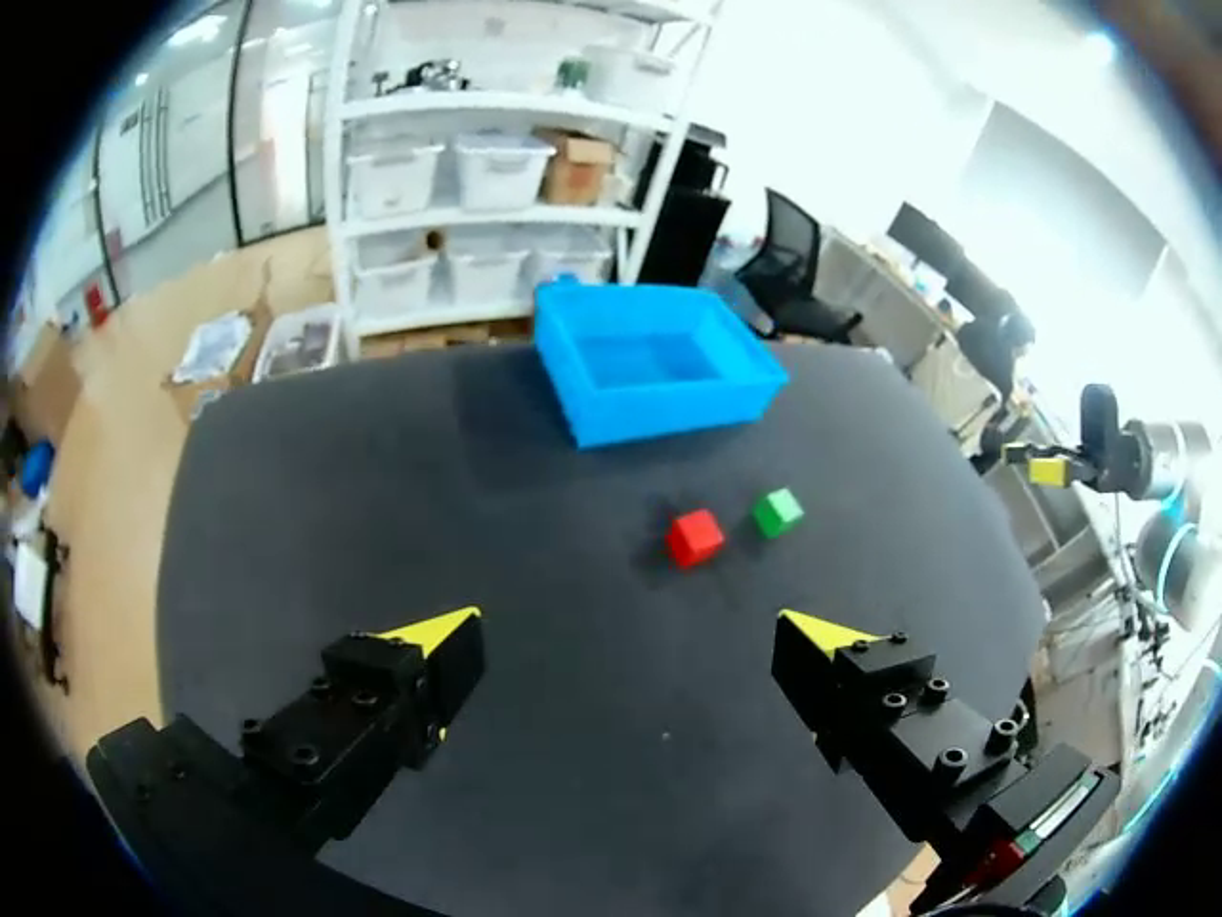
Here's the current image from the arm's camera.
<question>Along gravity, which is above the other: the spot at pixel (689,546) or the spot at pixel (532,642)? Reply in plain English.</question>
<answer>The spot at pixel (689,546) is higher.</answer>
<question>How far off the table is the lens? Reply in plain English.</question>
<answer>It's 27.0 centimeters up.</answer>
